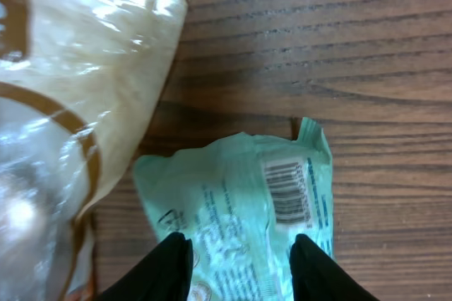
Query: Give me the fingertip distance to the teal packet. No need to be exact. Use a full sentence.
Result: The distance from the fingertips to the teal packet is 2 centimetres.
